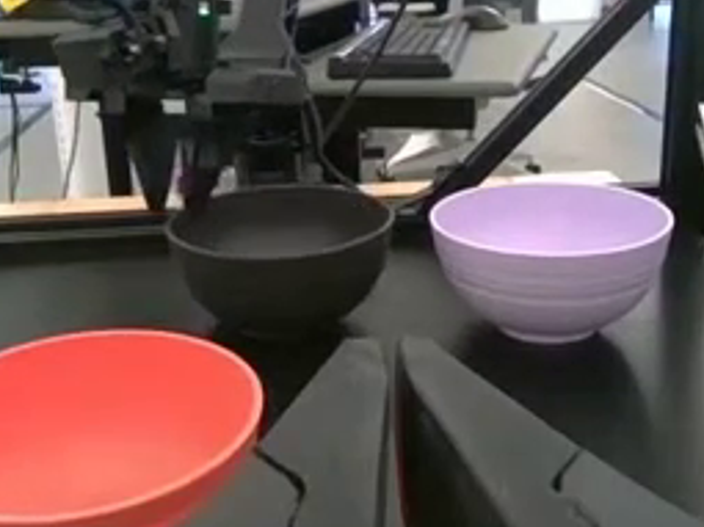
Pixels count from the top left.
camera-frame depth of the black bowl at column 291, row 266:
54.0 centimetres
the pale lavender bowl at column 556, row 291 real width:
12.8 centimetres
